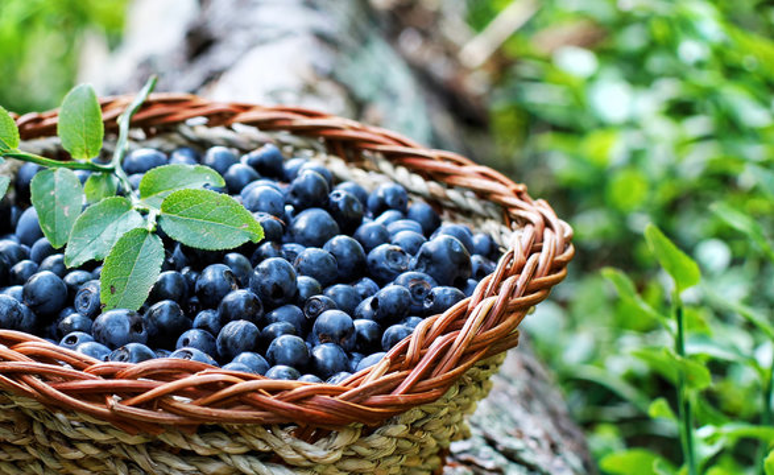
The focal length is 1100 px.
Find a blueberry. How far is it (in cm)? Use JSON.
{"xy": [443, 260], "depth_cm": 19.5}
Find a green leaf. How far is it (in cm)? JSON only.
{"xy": [207, 221], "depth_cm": 18.6}
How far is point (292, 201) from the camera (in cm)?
21.4
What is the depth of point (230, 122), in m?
0.23
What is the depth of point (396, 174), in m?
0.23
